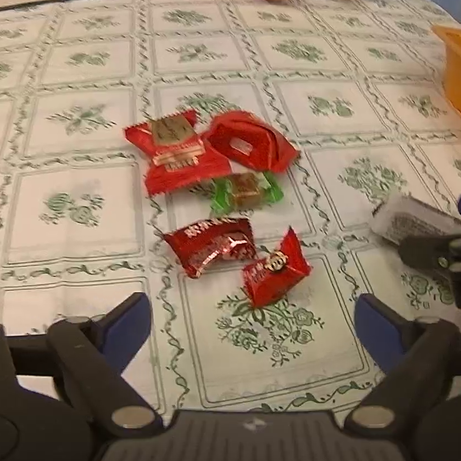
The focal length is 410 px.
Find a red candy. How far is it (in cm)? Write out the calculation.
Position in the image: (268, 278)
Endpoints: (248, 295), (301, 249)
Apparent span = sqrt((301 - 248)^2 + (295 - 249)^2) = 70 px
Real span: about 3.5 cm
Distance from the camera = focal length * real span / apparent span = 410 * 3.5 / 70 = 20.5 cm
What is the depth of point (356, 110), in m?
0.334
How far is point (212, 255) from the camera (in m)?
0.206
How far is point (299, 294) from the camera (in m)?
0.214
